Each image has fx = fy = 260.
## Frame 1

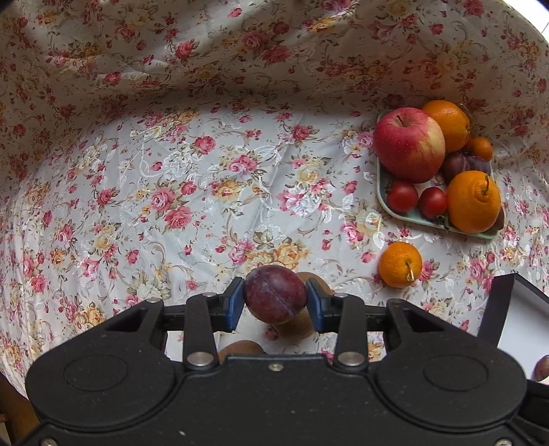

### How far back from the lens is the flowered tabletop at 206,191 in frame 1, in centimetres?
Maybe 26 centimetres.

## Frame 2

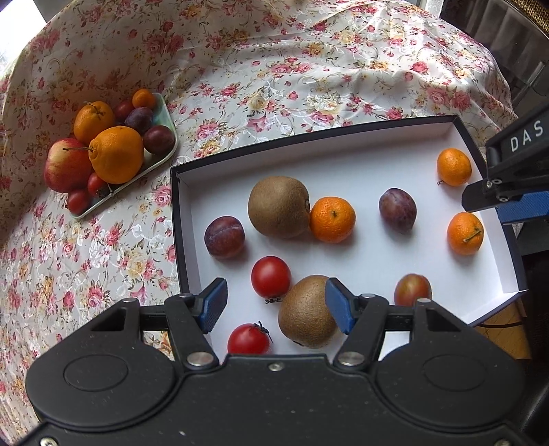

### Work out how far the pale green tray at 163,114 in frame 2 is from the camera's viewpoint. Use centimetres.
Estimated at 31 centimetres.

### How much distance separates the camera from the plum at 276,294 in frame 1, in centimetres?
I'd estimate 13 centimetres.

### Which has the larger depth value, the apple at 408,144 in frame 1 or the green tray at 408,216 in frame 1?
That's the green tray.

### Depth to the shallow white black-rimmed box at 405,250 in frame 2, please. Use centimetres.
Around 22 centimetres.

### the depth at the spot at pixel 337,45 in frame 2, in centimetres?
It's 33 centimetres away.

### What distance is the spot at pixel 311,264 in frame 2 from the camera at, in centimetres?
23 centimetres from the camera.

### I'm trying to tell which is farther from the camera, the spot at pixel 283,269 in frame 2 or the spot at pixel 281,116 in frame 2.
Farther: the spot at pixel 281,116 in frame 2

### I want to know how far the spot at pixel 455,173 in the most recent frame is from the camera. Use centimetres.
Looks like 22 centimetres.

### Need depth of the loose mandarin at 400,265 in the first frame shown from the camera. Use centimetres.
Close to 20 centimetres.

